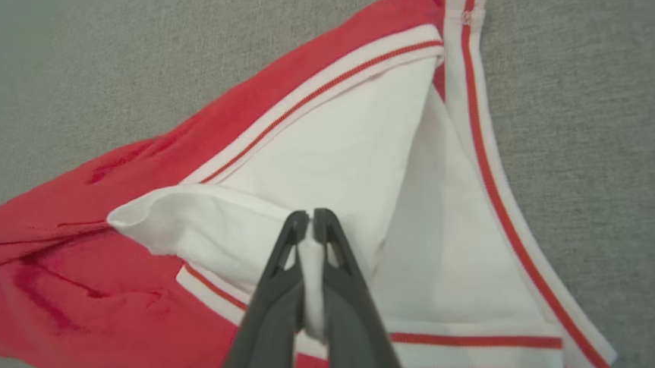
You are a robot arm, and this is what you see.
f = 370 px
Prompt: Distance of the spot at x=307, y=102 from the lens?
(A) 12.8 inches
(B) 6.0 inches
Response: (B) 6.0 inches

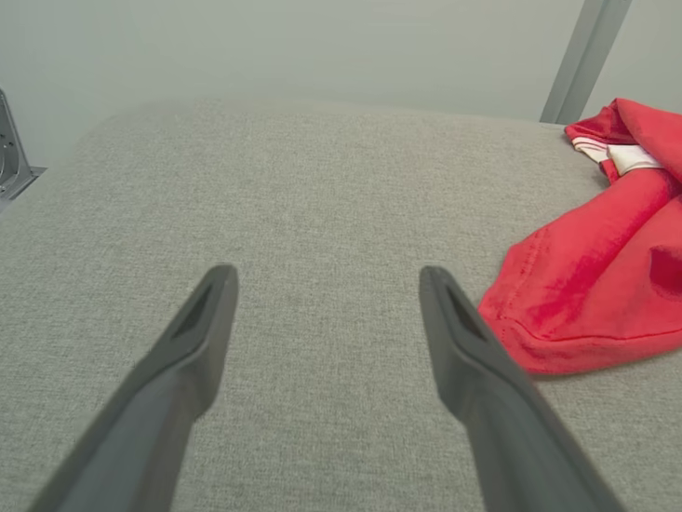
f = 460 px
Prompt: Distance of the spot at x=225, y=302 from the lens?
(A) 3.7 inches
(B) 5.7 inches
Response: (A) 3.7 inches

